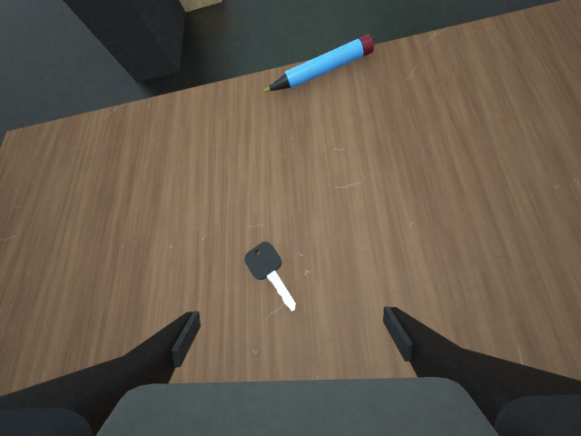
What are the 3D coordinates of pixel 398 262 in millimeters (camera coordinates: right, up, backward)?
(75, -30, -197)

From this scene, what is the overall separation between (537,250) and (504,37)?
0.186 meters

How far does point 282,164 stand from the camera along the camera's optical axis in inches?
9.66

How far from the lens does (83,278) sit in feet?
0.812

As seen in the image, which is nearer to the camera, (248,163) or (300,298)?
(300,298)

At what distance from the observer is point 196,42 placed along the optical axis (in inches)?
61.78

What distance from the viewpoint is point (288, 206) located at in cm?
23.0

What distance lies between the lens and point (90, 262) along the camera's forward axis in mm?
252

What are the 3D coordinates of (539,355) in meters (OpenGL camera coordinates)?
(0.142, -0.079, -0.163)

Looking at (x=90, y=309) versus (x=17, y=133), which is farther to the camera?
(x=17, y=133)

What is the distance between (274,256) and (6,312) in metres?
0.248

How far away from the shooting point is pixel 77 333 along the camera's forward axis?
230mm

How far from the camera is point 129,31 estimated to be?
129.3 cm

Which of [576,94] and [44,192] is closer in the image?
[576,94]

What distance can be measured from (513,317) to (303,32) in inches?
62.51

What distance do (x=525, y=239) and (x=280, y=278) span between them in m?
0.164

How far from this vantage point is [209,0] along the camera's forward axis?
1.633m
